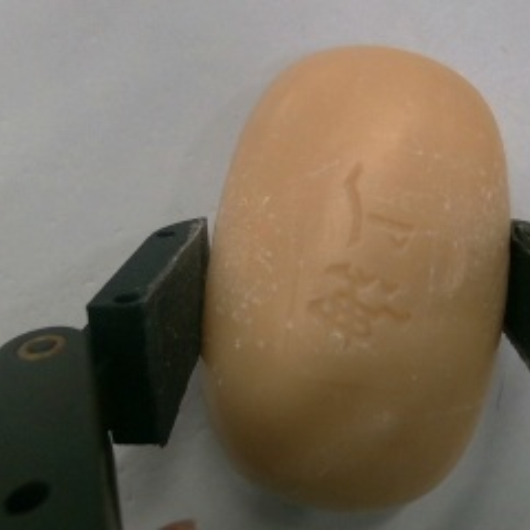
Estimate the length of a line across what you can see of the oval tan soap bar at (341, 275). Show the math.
Physical size ≈ 5.4 cm
Endpoints: (210, 258), (503, 297)
Size in the image = √((503 - 210)² + (297 - 258)²) = 296 px
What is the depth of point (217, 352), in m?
0.084
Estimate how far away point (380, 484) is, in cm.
8.1
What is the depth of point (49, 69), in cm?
11.3
